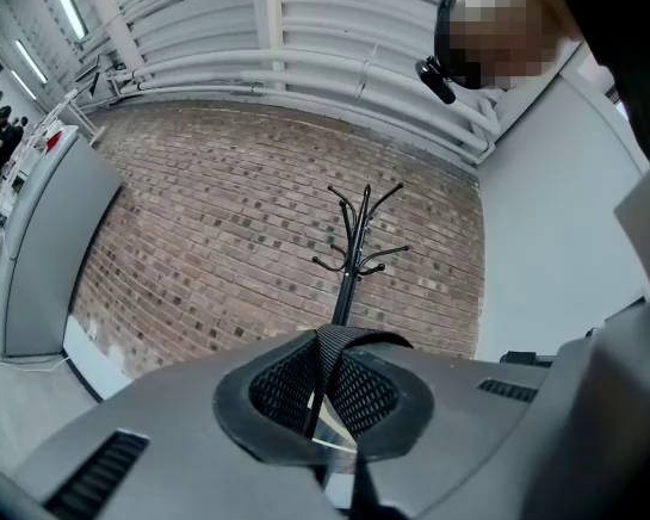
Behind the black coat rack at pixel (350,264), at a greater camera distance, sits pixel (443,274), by 349 mm.
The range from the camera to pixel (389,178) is 1063 mm.
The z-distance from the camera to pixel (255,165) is 978 mm.
